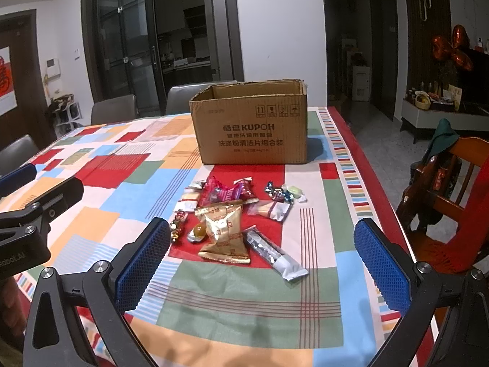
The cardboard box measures 229 millimetres across.
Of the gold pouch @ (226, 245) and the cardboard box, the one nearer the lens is the gold pouch.
